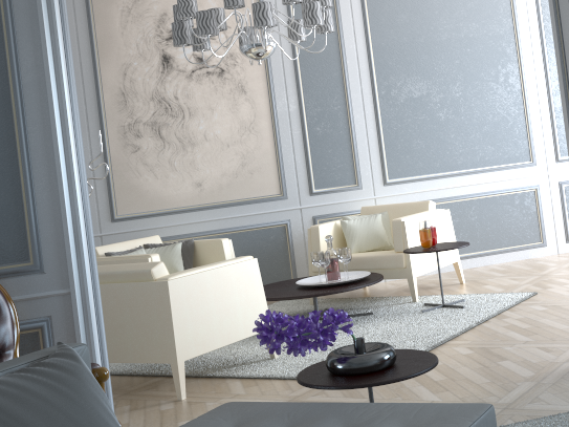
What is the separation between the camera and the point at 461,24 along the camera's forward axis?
727 centimetres

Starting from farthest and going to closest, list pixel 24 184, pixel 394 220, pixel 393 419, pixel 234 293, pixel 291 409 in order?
pixel 394 220
pixel 234 293
pixel 24 184
pixel 291 409
pixel 393 419

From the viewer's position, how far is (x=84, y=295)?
3.37m

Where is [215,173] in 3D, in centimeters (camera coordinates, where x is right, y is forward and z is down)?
(-51, 704, -30)

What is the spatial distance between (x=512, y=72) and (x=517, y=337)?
10.8ft

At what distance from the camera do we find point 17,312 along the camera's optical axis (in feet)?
10.9

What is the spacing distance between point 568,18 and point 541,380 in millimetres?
1499

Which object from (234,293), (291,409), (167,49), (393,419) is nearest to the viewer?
(393,419)

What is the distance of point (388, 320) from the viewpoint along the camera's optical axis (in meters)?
5.54

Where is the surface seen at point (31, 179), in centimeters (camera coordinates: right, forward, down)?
(-86, 331, -12)

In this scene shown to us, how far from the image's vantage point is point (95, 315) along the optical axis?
136 inches

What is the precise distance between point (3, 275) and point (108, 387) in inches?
21.7

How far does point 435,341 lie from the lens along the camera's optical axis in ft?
15.6

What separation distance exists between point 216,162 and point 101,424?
522 cm

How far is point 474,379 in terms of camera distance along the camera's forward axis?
3.96 m

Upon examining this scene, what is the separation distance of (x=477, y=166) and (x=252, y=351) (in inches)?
116

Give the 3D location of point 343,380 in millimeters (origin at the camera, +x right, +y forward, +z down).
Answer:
(164, 2611, 458)

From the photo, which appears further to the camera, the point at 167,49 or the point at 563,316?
the point at 167,49

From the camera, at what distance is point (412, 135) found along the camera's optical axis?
285 inches

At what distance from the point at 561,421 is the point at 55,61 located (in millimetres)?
2155

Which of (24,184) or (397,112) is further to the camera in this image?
(397,112)

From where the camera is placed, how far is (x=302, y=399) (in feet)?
13.4

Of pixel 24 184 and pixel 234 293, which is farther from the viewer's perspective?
pixel 234 293
